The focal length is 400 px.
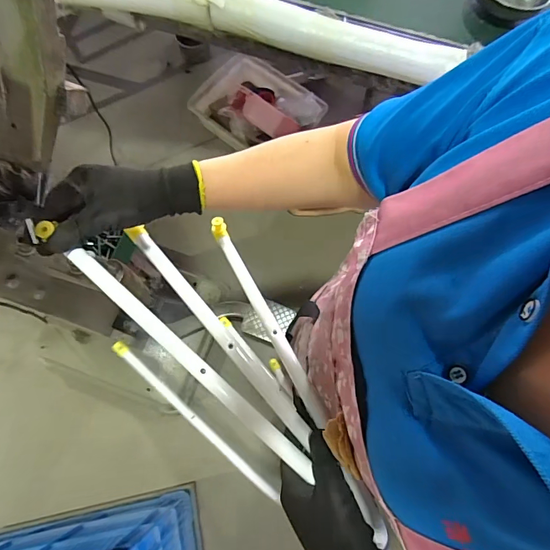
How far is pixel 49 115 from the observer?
0.283 metres

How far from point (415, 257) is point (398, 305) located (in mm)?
30

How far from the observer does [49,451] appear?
1.373m

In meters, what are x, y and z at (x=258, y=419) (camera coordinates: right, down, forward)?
(-0.015, 0.132, 0.359)

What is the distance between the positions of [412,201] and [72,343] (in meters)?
1.348

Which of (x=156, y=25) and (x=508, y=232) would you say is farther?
(x=156, y=25)

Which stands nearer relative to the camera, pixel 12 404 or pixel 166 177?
pixel 166 177

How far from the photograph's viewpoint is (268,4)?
76.6cm

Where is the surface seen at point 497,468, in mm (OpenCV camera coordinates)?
(108, 93, 188)

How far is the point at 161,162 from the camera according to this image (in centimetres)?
173.9

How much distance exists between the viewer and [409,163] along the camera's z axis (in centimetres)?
30.8

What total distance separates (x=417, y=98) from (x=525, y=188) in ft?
0.458

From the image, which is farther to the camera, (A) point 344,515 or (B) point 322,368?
(B) point 322,368

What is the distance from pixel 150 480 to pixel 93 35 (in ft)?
6.397

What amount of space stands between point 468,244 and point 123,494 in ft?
4.924

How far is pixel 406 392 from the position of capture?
226 millimetres

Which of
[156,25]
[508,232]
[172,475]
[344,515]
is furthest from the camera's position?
[172,475]

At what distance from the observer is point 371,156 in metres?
0.350

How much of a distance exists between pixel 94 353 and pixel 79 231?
1.084m

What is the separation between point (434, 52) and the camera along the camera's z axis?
724 mm

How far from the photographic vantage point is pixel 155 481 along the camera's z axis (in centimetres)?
132.3

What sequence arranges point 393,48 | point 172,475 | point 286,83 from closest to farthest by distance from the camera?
1. point 393,48
2. point 172,475
3. point 286,83

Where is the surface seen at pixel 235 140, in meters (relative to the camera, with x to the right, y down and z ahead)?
(-0.163, -0.569, 1.696)
